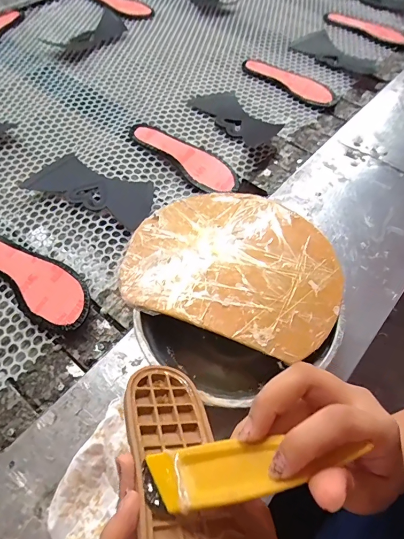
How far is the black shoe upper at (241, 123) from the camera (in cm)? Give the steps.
Endpoints: (198, 95), (270, 141)
True size ≈ 16.7 cm
Size in pixels = √((270 − 198)² + (141 − 95)²) = 85 px
Focal length ≈ 360 px
Depth = focal length × true size / size in pixels = 360 × 16.7 / 85 = 70.7 cm
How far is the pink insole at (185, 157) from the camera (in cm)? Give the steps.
Endpoints: (132, 130), (235, 188)
True size ≈ 20.5 cm
Size in pixels = √((235 − 132)² + (188 − 130)²) = 118 px
Depth = focal length × true size / size in pixels = 360 × 20.5 / 118 = 62.5 cm
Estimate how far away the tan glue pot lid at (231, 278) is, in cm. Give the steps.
Endpoints: (131, 236), (339, 313)
True size ≈ 25.6 cm
Size in pixels = √((339 − 131)² + (313 − 236)²) = 222 px
Depth = focal length × true size / size in pixels = 360 × 25.6 / 222 = 41.5 cm
